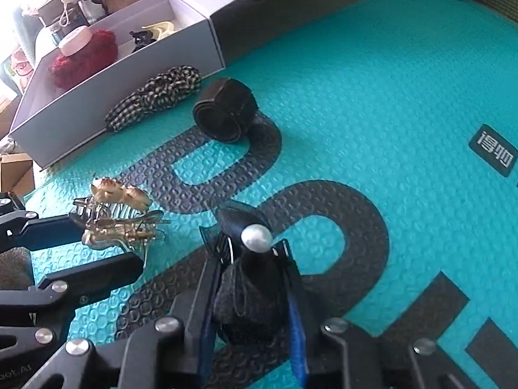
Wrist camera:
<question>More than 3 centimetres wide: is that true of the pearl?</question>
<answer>no</answer>
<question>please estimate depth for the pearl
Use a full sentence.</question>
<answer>From the lens, the pearl is about 10.3 centimetres away.</answer>
